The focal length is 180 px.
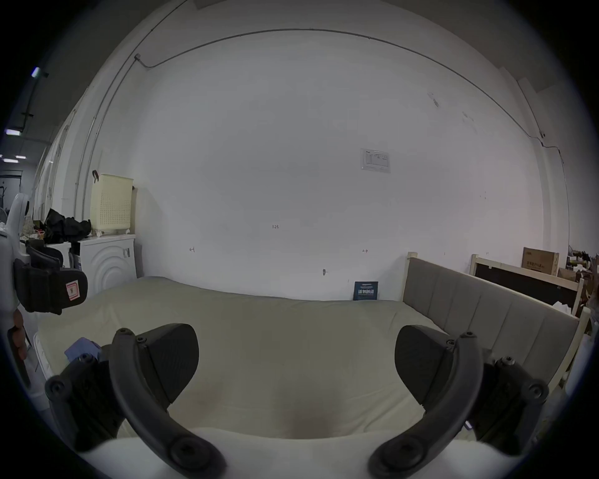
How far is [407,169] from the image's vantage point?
1.079 meters

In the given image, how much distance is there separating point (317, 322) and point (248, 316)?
351mm

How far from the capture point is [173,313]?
27.99 inches

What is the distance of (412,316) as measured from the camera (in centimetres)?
80.0

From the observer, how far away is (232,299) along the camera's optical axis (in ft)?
3.362

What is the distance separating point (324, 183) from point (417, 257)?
0.861 meters

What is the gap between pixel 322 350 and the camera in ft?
1.972

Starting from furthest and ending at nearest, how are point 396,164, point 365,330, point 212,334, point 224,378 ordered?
point 396,164 > point 365,330 > point 212,334 > point 224,378

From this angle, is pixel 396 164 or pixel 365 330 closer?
pixel 365 330

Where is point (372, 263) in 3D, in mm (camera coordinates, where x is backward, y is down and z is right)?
(-1141, 164, 495)

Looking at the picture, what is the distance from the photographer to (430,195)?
42.69 inches

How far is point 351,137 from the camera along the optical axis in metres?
1.077

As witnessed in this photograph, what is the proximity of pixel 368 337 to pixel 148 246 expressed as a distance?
5.823ft

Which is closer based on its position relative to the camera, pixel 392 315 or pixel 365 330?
pixel 365 330

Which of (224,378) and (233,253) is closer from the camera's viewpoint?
(224,378)

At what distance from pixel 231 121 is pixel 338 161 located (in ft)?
2.849

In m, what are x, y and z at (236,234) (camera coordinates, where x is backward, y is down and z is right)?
(-1.159, -0.036, -0.425)

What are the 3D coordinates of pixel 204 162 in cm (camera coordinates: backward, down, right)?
(-113.0, -58.4, -71.2)

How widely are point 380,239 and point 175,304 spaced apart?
135.0 centimetres

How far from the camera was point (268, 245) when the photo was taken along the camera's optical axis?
115.5 cm

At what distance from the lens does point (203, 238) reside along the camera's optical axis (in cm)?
117.1

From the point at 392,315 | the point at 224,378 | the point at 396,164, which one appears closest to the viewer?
the point at 224,378

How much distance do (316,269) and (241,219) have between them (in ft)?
1.964
